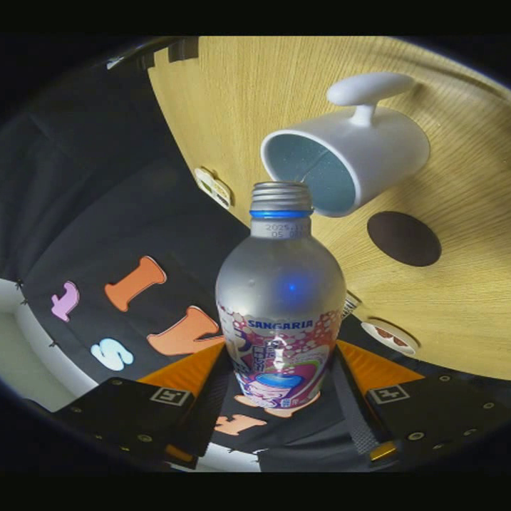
Comparing how far the white cup and the coaster are from the camera, the nearer is the white cup.
The real-world width of the bottle is close to 6 cm.
From the white cup near (356, 159) to the coaster near (403, 238) it is 15 cm.
